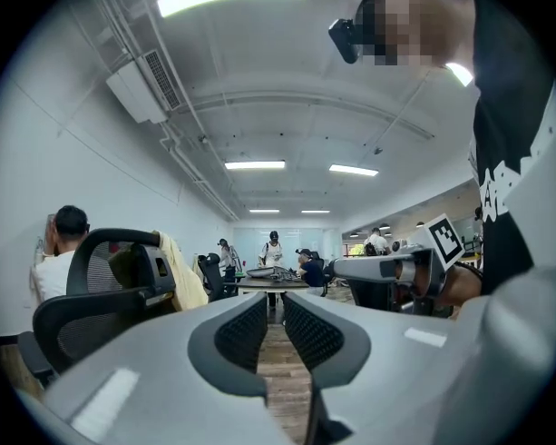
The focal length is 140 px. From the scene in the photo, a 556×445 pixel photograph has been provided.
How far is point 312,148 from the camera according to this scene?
10.475 ft

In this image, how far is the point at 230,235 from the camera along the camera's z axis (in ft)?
19.347

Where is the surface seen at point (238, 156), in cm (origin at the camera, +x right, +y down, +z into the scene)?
(-108.5, -180.1, 346.5)

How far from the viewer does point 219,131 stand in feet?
8.342

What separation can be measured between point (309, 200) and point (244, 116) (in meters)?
4.434

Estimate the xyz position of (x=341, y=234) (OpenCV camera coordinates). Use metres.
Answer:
(2.809, 0.539, 5.747)

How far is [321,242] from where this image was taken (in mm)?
5718

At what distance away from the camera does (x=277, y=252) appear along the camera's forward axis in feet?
9.139

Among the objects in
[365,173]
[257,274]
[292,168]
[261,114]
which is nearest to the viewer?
[257,274]

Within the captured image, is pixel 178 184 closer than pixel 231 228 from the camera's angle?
Yes

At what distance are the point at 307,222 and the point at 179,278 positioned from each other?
5837 mm

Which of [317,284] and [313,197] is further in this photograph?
[313,197]

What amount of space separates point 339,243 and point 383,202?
243.7cm

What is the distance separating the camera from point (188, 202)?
127.17 inches

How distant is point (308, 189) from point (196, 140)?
4208mm

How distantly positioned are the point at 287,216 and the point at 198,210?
140.64 inches

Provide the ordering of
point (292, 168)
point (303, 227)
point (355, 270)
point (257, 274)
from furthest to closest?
point (303, 227) → point (292, 168) → point (257, 274) → point (355, 270)

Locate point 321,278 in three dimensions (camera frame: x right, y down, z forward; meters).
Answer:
(0.695, 0.890, 2.043)

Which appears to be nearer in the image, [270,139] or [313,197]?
[270,139]

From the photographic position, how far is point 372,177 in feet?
13.465

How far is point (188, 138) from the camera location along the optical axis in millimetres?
2142

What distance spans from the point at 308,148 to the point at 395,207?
3.519 m

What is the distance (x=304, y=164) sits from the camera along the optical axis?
3884 mm
